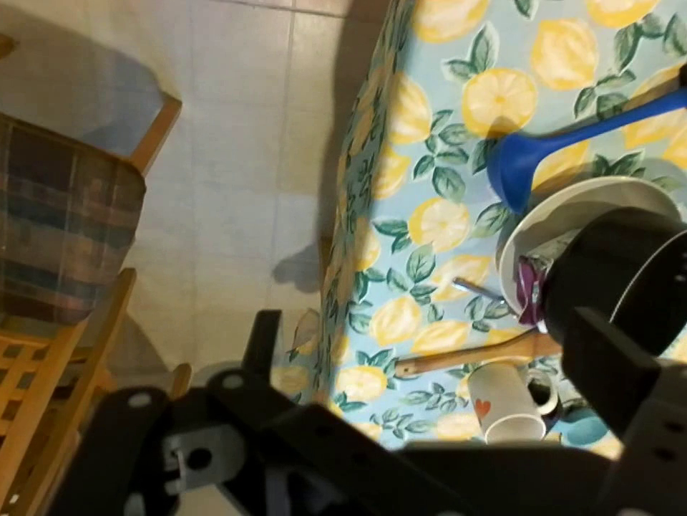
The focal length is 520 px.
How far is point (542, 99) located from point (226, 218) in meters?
1.073

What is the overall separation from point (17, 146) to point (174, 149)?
20.72 inches

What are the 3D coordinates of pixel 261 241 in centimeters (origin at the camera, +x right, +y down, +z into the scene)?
(-24.1, -4.7, 153.3)

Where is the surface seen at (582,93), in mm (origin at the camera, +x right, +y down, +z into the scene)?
(248, -171, 555)

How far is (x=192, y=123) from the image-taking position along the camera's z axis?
132.0cm

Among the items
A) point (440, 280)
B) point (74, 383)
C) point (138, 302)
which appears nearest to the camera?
point (440, 280)

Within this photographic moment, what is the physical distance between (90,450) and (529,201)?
23.67 inches

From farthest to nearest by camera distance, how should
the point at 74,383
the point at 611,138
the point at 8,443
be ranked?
the point at 74,383 → the point at 8,443 → the point at 611,138

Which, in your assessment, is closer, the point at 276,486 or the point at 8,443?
the point at 276,486

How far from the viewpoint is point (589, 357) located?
5.76 inches

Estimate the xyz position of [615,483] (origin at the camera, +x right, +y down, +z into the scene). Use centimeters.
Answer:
(3.9, 3.2, 7.7)

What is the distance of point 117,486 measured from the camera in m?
0.083

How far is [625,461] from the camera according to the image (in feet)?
0.265

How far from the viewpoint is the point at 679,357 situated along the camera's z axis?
0.787 metres

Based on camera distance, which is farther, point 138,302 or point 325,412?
point 138,302

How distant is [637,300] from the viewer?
0.666 metres

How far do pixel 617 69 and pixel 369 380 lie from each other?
50.5cm

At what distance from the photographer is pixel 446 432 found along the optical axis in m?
0.860

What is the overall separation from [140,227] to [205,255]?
7.79 inches

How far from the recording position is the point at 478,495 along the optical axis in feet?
0.275

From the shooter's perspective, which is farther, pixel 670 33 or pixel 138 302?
pixel 138 302

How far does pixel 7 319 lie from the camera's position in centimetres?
107.4

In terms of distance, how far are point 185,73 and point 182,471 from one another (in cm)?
128.7
